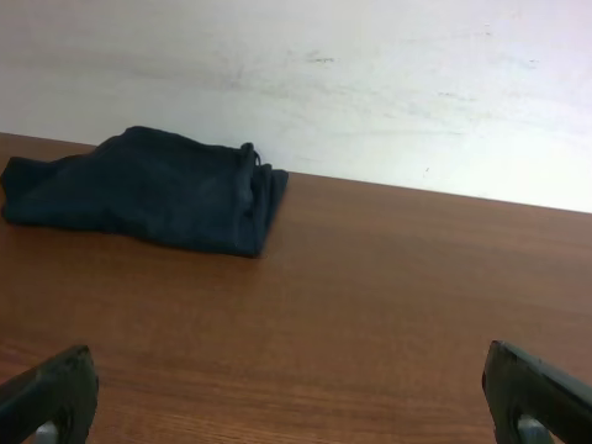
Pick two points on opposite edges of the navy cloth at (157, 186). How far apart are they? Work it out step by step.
Actual size ≈ 34.3 cm
Edges: (7, 165), (277, 204)
Size in the image = √((277 − 7)² + (204 − 165)²) = 273 px
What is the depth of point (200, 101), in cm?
59.7
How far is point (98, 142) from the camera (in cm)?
65.0
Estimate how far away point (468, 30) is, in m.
0.512
